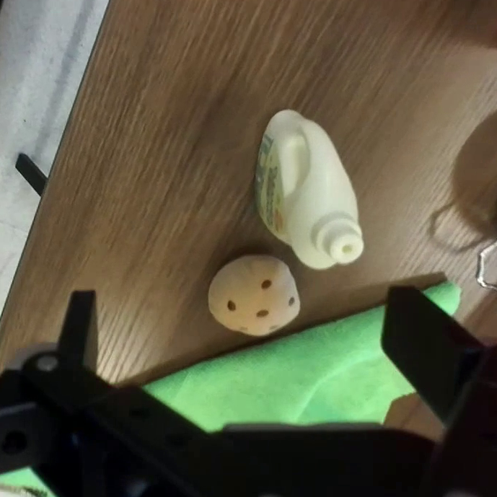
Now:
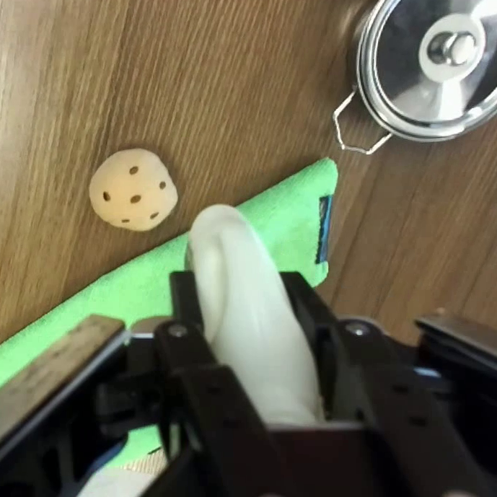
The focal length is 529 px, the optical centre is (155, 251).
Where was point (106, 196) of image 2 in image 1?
[230, 305]
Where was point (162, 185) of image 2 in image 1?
[291, 300]
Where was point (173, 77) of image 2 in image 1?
hidden
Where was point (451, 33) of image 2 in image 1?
out of view
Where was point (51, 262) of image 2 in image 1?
[146, 342]
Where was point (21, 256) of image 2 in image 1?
[117, 333]
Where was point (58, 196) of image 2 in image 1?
[169, 283]
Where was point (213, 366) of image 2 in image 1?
on the gripper
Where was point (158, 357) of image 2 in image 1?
on the gripper
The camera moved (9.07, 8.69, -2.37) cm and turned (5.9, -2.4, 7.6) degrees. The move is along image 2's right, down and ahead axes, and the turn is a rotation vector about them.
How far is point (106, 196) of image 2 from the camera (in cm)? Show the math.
In image 1: (230, 305)
Lens distortion: small
Without the rotation = (230, 305) rotated by (-5.9, 2.4, -7.6) degrees = (264, 349)
Shift in x = 264 - 106 = 158 px
Pixels from centre = 264 - 155 = 109 px
Depth = (focal length * move right - pixels from centre * move ahead) / shift = (529 * 9.07 - 109 * (-2.37)) / 158 = (4798.03 - (-258.33)) / 158 = 5056.36 / 158 = 32.0 cm
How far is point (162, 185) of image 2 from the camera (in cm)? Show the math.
In image 1: (291, 300)
Lens distortion: small
Without the rotation = (291, 300) rotated by (-5.9, 2.4, -7.6) degrees = (326, 336)
Shift in x = 326 - 162 = 164 px
Pixels from centre = 326 - 155 = 171 px
Depth = (focal length * move right - pixels from centre * move ahead) / shift = (529 * 9.07 - 171 * (-2.37)) / 164 = (4798.03 - (-405.27)) / 164 = 5203.3 / 164 = 31.7 cm
